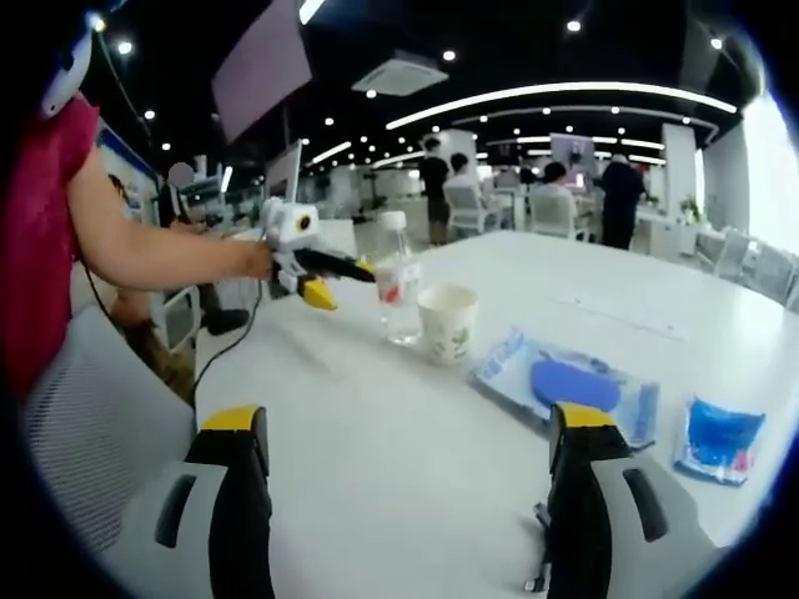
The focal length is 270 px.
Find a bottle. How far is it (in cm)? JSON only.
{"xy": [397, 268], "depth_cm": 32.9}
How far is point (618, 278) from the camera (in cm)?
49.5
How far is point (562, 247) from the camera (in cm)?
78.3
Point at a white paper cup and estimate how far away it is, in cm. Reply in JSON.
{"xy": [445, 336], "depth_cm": 28.9}
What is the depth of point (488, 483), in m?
0.161
